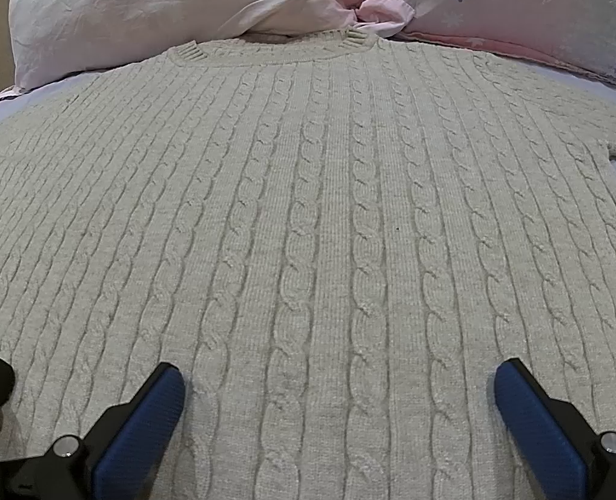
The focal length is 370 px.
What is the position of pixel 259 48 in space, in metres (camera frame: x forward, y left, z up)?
(0.343, 0.054, 0.208)

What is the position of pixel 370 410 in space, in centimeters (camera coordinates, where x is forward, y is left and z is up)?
(10.3, -1.8, -4.8)

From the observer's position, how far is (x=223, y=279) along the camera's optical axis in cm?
13.9

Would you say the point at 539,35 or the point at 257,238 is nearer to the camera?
the point at 257,238

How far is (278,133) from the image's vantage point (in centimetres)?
21.2

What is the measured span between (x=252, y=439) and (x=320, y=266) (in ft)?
0.22

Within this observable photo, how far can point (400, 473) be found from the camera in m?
0.09

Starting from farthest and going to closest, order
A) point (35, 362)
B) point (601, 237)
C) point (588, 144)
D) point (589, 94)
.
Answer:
point (589, 94) → point (588, 144) → point (601, 237) → point (35, 362)

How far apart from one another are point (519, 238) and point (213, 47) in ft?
1.15

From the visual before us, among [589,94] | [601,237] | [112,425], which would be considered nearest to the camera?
[112,425]

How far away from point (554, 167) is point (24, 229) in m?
0.31

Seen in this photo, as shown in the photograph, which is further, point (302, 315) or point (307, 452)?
point (302, 315)

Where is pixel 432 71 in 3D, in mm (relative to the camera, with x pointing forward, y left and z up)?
(278, -102, 153)

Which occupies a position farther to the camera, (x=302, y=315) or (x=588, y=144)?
(x=588, y=144)

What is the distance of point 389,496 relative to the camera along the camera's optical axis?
85mm

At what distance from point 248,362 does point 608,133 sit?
11.50 inches

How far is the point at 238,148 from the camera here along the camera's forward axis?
0.661 feet

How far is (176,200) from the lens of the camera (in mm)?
175

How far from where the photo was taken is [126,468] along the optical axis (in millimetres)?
67

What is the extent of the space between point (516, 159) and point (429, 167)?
5.8 centimetres

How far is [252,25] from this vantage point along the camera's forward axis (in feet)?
1.13

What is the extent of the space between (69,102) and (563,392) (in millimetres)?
437

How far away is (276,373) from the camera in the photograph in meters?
0.11
